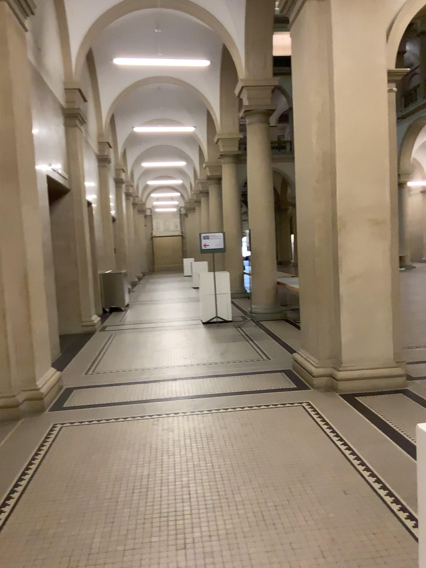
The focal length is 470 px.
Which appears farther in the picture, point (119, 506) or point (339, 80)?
point (339, 80)

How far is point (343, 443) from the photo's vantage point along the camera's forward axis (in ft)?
11.4

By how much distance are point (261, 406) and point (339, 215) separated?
6.63 ft

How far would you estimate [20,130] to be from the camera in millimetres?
4523

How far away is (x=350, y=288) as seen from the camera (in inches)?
187

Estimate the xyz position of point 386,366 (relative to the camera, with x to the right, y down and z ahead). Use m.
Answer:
(1.76, 0.86, 4.81)

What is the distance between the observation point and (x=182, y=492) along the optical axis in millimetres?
2908

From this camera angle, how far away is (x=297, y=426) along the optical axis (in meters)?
3.87

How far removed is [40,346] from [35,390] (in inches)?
17.5

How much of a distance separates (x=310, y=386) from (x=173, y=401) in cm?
141

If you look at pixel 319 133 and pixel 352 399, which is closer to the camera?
pixel 352 399

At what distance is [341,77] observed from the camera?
4684 millimetres

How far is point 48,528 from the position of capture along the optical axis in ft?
8.61

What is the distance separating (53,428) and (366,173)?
3773 millimetres

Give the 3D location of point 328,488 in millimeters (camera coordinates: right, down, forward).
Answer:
(701, 1260, 2885)

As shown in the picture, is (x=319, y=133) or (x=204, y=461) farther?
(x=319, y=133)

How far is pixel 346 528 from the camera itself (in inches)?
97.6

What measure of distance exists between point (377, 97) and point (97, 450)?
4.08 m

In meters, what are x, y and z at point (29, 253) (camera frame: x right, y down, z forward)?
(-1.82, -0.29, 4.64)

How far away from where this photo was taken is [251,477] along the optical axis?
10.1 feet

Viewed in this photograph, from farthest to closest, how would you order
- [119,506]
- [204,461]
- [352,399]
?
[352,399] > [204,461] > [119,506]

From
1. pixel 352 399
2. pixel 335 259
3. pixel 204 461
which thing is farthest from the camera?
pixel 335 259

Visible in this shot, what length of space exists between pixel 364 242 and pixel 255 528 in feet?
10.0
